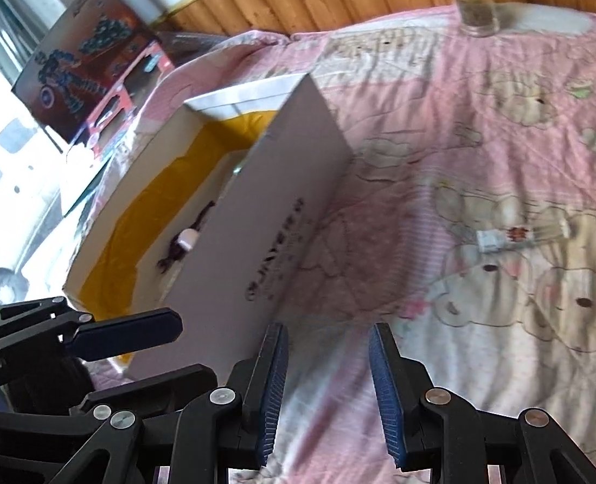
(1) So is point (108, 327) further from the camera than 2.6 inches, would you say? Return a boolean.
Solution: true
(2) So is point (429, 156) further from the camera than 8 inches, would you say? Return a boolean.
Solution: true
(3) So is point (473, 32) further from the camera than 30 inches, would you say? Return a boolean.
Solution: false
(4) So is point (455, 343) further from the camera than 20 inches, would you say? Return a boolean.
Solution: false
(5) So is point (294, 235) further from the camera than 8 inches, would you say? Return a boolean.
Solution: true
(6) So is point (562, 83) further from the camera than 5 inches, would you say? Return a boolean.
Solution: true
